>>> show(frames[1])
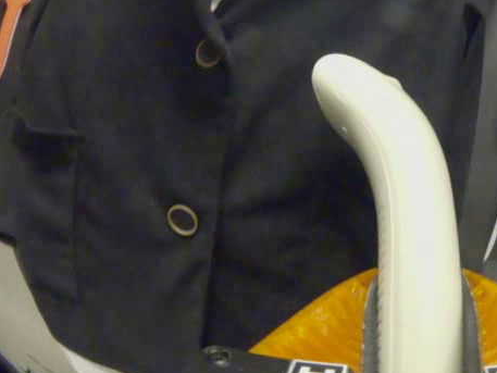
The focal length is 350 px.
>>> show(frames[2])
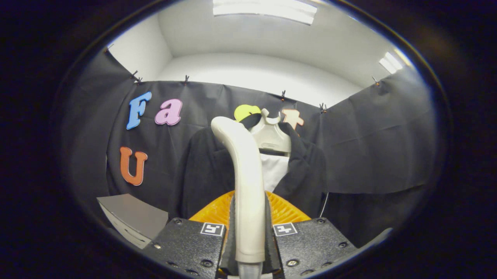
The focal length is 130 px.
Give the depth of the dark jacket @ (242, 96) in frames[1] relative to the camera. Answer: By my estimate, the dark jacket @ (242, 96) in frames[1] is 0.225 meters from the camera.
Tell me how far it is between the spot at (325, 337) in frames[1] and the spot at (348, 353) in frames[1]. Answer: Measured point to point, the spot at (325, 337) in frames[1] and the spot at (348, 353) in frames[1] are 0.011 meters apart.
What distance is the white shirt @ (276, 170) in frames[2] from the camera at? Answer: Seen from the camera, the white shirt @ (276, 170) in frames[2] lies at a depth of 0.258 meters.
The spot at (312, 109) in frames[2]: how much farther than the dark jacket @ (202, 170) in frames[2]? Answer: The camera's distance to the spot at (312, 109) in frames[2] is greater than its distance to the dark jacket @ (202, 170) in frames[2] by 0.648 meters.
